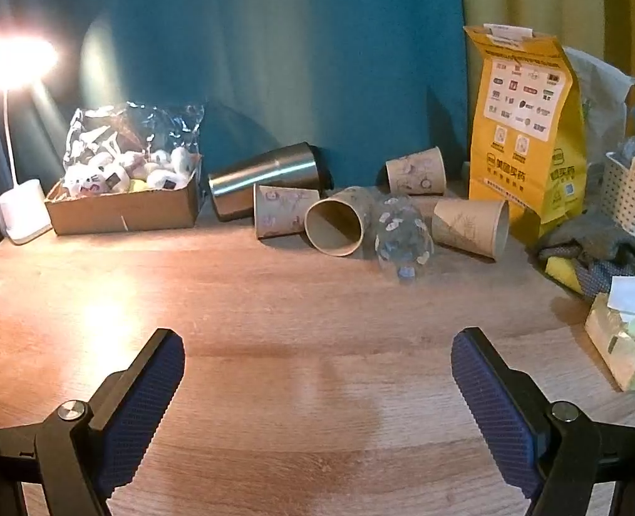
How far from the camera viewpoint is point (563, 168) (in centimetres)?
37.3

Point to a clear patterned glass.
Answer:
(401,237)

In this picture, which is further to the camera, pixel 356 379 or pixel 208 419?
pixel 356 379

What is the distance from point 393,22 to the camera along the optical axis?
0.480m

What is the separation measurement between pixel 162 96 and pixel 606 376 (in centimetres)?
67.7

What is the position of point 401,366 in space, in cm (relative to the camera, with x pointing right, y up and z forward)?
(7.2, -9.5, 32.1)

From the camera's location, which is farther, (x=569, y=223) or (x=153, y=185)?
(x=153, y=185)

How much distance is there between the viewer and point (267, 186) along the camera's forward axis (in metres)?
0.487

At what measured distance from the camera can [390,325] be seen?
14.39 inches

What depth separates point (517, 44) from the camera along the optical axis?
0.326 m

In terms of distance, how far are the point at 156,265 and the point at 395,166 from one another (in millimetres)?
366

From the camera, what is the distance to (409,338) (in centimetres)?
34.9

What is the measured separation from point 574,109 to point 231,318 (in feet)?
1.429

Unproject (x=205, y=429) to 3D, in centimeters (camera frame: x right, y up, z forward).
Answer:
(-8.8, -13.8, 27.8)

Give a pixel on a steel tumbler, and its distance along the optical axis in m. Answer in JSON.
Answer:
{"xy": [267, 178], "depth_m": 0.527}

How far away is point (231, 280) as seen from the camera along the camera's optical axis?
439 millimetres

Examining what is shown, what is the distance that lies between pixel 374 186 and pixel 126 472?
595 mm

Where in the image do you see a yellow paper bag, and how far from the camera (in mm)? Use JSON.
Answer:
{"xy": [526, 128], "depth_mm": 385}

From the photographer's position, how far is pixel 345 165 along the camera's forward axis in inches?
24.07

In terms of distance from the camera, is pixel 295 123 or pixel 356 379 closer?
pixel 356 379
